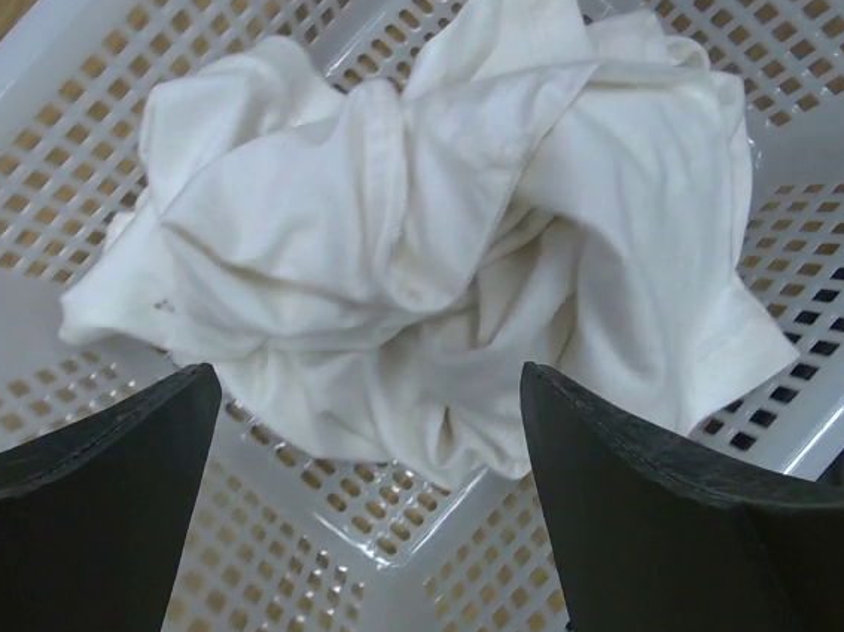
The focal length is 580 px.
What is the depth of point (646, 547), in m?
0.080
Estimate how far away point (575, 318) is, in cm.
17.6
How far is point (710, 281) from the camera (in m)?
0.203
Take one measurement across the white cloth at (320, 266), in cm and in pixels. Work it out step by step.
Actual size ≈ 27.5 cm
Endpoints: (63, 335), (750, 153)
Size in pixels = √((750 − 63)² + (335 − 153)²) = 711 px
